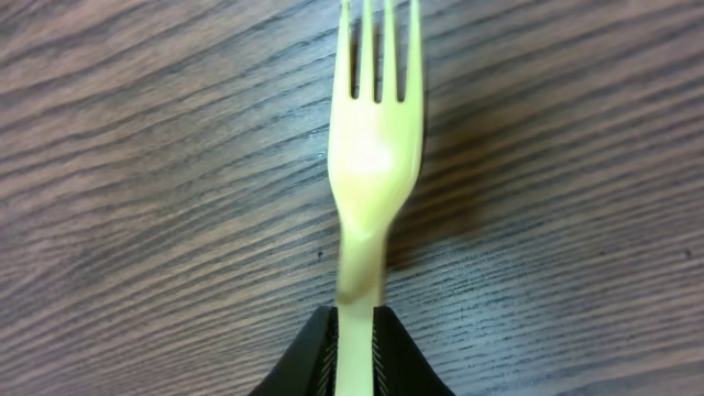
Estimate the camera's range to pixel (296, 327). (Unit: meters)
0.122 m.
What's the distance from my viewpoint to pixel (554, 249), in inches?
4.0 in.
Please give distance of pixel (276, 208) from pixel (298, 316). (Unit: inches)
1.5 in.
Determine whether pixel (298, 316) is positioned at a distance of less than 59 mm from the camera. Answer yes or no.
No.
